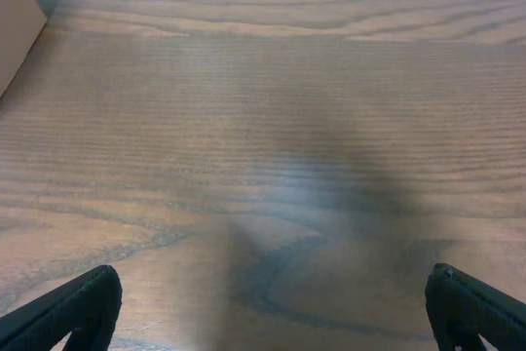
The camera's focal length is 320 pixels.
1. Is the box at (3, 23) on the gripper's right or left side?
Left for the box at (3, 23).
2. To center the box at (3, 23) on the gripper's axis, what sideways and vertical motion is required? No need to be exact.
Go 8 in to the left and 3 in up.
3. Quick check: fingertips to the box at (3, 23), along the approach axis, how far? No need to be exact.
Around 8 in to go.
